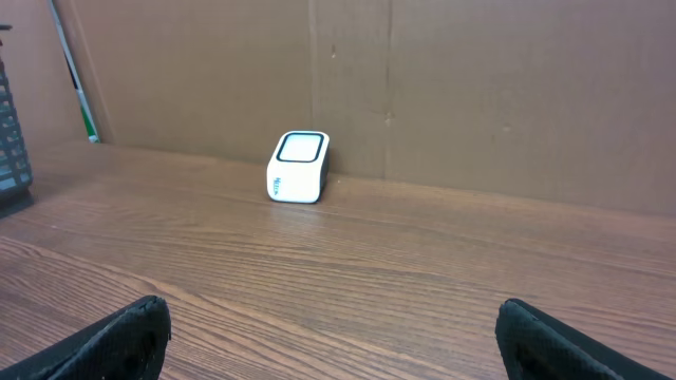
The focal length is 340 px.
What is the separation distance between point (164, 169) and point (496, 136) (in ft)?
2.133

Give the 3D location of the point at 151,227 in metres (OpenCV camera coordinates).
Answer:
(-0.273, 0.058, 0.508)

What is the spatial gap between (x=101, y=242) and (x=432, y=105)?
21.30 inches

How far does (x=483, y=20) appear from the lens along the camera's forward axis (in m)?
0.498

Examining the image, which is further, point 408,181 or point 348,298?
point 408,181

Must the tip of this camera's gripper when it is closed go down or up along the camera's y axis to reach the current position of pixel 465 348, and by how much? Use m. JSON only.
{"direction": "down", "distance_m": 0.108}

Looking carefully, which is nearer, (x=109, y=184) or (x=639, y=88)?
(x=639, y=88)

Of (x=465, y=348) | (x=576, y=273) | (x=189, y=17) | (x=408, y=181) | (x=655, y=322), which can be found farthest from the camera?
(x=189, y=17)

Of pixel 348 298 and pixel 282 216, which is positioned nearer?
pixel 348 298

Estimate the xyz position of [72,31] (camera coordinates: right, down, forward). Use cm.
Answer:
(-64.5, -38.8, 83.4)

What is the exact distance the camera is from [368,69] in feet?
1.929

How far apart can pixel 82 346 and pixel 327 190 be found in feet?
1.805

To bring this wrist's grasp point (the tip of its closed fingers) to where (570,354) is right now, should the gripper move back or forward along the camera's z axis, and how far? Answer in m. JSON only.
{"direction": "back", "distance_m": 0.029}

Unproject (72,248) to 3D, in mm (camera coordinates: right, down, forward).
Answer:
(-356, 81, 460)

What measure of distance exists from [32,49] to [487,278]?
3.742 ft

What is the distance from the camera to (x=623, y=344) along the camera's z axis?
11.97 inches

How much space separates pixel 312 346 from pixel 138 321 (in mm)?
255

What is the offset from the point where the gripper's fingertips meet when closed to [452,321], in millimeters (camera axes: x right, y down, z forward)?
(115, 95, 238)

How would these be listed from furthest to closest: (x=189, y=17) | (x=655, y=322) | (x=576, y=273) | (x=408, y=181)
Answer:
(x=189, y=17) → (x=408, y=181) → (x=576, y=273) → (x=655, y=322)

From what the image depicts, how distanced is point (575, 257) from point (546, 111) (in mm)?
222

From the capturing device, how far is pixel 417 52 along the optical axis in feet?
1.799

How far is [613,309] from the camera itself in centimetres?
34.2

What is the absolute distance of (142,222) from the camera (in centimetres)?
52.2

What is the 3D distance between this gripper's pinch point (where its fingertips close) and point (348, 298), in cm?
28.3

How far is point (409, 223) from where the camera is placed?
0.503 metres

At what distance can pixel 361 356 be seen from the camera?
299 mm

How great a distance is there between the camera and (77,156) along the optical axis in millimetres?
819
